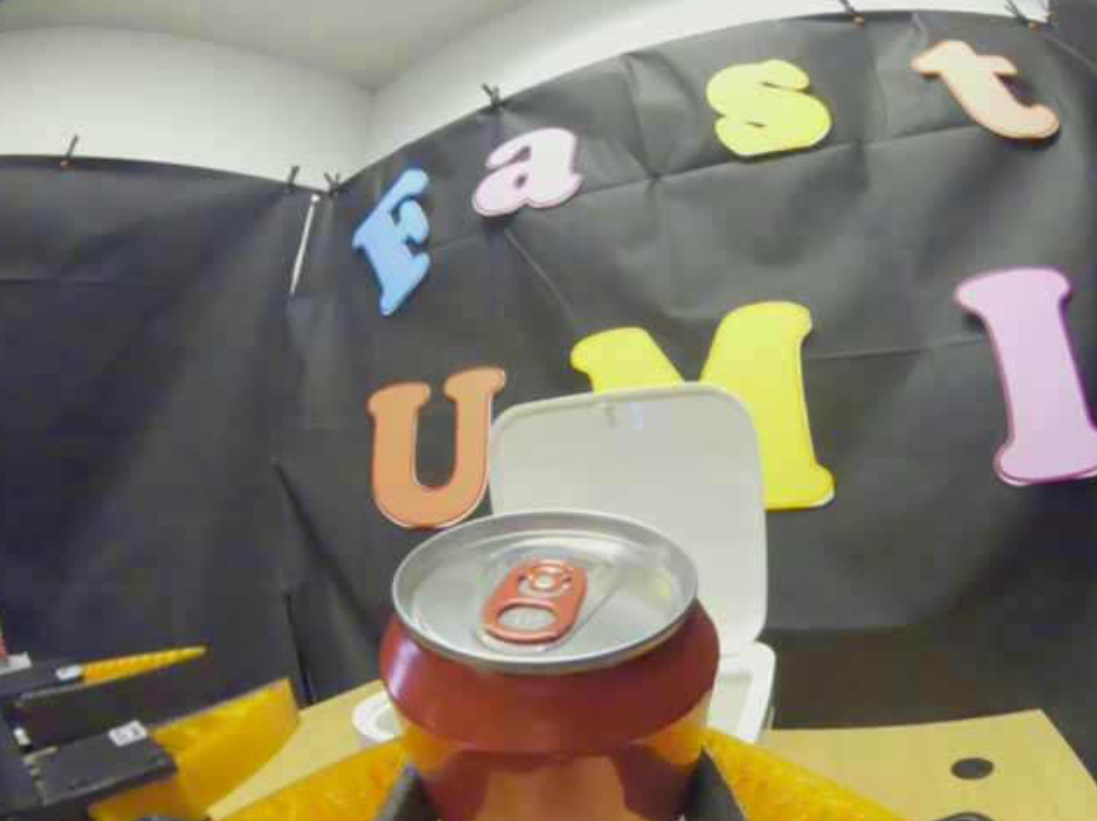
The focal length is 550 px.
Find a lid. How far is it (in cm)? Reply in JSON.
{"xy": [539, 589], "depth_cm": 9.5}
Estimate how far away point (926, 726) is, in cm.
56.0
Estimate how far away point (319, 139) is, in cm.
138.6
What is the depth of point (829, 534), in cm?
62.2
